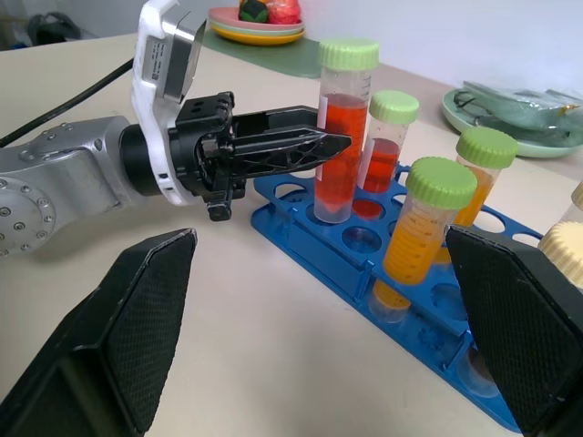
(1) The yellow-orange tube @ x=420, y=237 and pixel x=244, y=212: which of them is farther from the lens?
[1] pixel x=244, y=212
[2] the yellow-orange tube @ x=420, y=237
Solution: 1
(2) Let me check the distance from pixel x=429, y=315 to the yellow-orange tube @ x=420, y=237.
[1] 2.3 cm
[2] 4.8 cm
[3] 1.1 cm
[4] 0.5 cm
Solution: 2
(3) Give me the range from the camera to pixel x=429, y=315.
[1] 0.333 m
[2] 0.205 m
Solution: 2
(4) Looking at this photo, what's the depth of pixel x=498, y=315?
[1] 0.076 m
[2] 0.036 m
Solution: 1
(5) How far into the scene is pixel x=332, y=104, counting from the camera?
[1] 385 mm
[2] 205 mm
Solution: 2
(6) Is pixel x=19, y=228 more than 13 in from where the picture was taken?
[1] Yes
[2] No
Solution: 2
